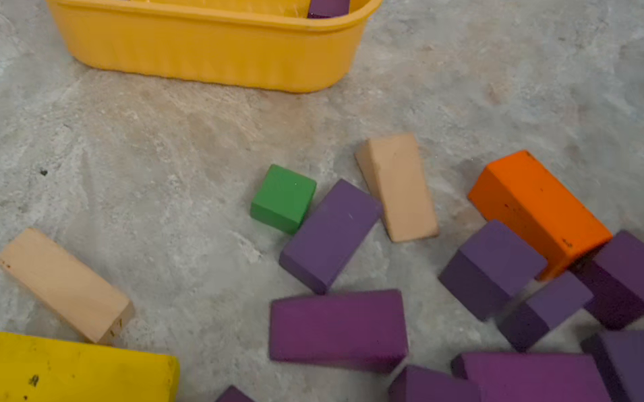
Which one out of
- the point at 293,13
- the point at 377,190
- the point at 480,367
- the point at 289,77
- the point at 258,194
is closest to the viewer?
the point at 480,367

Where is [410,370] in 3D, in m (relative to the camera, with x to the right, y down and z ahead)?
(0.034, 0.064, 0.203)

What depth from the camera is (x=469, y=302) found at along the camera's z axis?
0.824 feet

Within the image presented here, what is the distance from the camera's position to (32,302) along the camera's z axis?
8.43 inches

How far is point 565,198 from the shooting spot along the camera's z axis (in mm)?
266

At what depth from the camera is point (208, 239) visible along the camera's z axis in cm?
25.2

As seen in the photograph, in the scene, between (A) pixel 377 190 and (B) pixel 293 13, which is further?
(B) pixel 293 13

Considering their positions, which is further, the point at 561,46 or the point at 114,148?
the point at 561,46

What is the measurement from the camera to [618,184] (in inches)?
12.58

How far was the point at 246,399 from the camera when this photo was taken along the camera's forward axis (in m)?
0.208

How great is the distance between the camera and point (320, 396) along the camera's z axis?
0.218 m

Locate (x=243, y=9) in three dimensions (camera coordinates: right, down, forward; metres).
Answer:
(-0.067, -0.152, 0.369)

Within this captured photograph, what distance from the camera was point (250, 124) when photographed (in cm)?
30.3

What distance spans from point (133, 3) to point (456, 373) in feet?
0.842

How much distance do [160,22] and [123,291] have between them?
0.513ft

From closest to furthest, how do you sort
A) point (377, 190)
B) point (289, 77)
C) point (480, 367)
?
point (480, 367) → point (377, 190) → point (289, 77)

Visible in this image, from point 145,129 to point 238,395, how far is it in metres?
0.171

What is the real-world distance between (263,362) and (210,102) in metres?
0.171

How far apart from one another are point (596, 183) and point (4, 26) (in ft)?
1.454

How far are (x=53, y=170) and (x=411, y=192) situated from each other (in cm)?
21.8

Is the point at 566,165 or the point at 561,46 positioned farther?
the point at 561,46

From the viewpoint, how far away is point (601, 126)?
348 millimetres

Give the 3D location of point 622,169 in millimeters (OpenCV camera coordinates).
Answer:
(183, -21, 328)
